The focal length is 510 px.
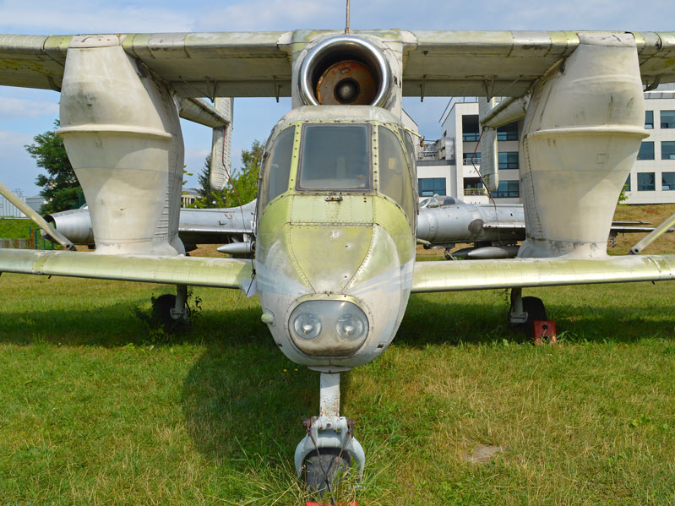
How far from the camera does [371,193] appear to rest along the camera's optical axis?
141 inches

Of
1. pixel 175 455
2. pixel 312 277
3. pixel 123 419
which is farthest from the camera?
pixel 123 419

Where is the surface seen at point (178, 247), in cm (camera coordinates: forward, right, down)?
(838, -261, -10)

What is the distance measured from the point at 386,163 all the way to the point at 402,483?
225cm

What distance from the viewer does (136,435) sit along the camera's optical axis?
3.97 m

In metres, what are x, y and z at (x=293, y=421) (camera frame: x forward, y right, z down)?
(4.14, -0.36, 1.38)

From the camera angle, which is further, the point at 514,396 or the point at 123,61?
the point at 123,61

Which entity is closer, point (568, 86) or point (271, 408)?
point (271, 408)

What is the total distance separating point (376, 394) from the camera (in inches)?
188

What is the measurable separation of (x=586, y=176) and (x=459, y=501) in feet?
17.3

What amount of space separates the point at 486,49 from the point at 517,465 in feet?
18.1

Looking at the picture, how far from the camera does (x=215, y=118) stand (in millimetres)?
9729

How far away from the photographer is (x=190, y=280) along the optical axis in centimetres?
569

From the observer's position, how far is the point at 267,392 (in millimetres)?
4794

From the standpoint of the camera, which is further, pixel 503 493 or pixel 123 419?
pixel 123 419

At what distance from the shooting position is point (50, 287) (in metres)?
14.0

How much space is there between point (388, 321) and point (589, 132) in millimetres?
5115

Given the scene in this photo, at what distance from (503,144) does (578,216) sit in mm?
38135

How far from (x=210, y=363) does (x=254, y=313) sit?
3.56 m

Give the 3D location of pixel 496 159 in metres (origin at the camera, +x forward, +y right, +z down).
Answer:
(9.68, 3.02, -1.78)

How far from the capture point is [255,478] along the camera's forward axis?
125 inches

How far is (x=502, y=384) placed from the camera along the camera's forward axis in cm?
506

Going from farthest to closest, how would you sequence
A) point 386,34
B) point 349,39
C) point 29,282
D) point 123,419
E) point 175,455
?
point 29,282 > point 386,34 > point 349,39 > point 123,419 > point 175,455
